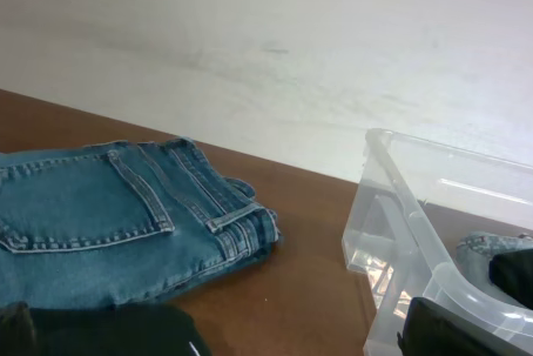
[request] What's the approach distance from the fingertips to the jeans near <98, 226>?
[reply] 0.194 m
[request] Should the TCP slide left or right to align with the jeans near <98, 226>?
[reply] Left
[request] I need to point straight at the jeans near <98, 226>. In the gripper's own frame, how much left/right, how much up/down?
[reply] 0.102 m to the left, 0.095 m down
